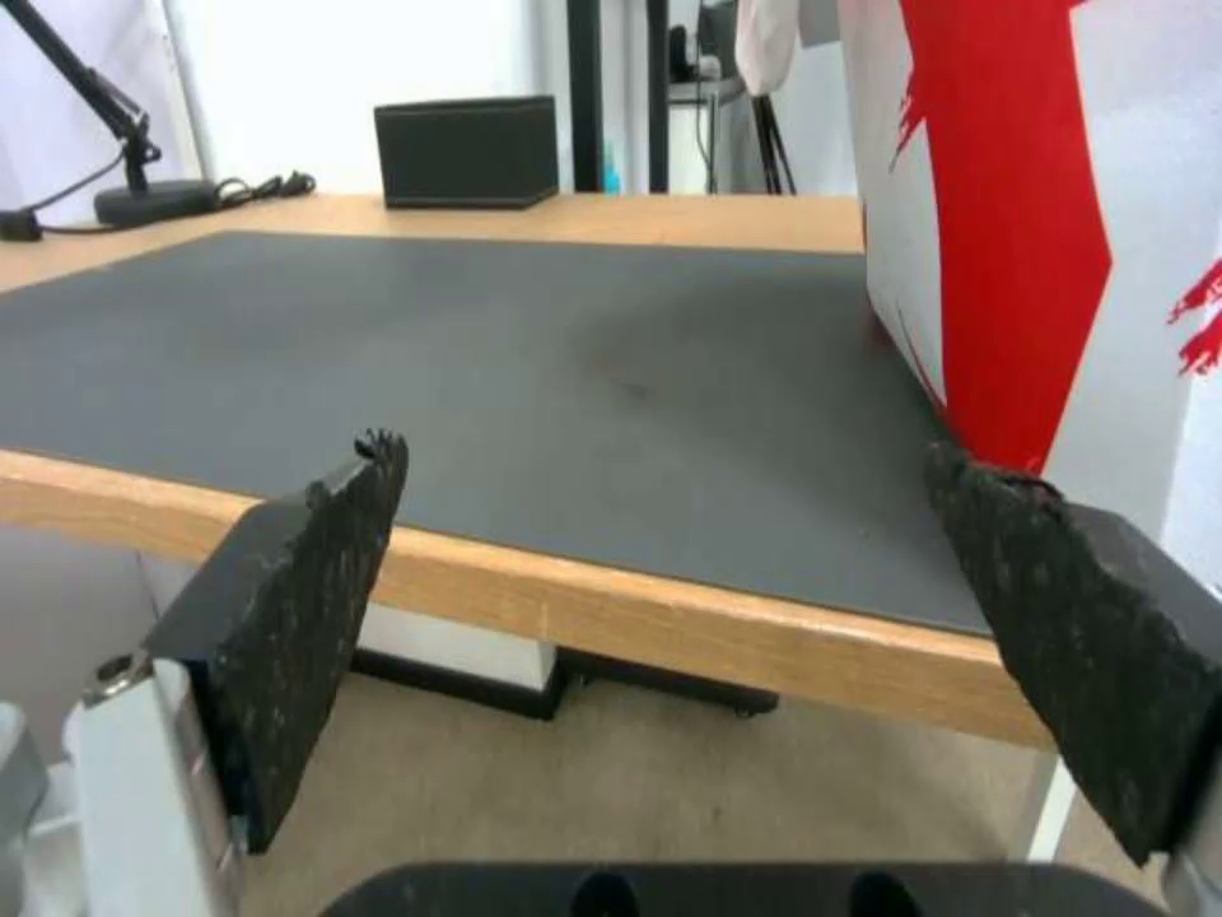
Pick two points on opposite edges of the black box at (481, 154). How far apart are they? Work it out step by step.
Real span ~ 22.4 cm
Edges: (380, 159), (556, 151)
Apparent span = sqrt((556 - 380)**2 + (159 - 151)**2) = 176 px
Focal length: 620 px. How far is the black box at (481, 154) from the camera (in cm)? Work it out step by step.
Distance = focal length * real span / apparent span = 620 * 22.4 / 176 = 78.9 cm
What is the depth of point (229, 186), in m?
1.016
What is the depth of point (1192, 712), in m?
0.073
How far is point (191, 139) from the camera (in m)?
0.977
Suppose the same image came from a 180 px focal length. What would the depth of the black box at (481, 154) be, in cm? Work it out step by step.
Distance = focal length * real span / apparent span = 180 * 22.4 / 176 = 22.9 cm
